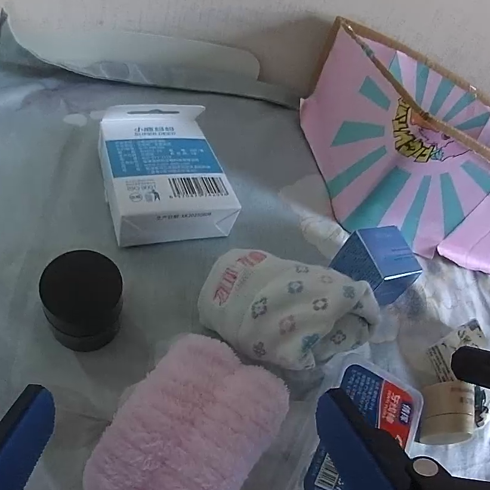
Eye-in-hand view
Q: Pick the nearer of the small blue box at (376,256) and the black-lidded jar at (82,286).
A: the black-lidded jar
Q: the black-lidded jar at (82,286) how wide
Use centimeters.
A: 3.2 centimeters
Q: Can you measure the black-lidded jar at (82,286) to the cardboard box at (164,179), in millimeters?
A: 78 millimeters
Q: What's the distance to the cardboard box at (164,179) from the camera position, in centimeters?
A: 18.6 centimeters
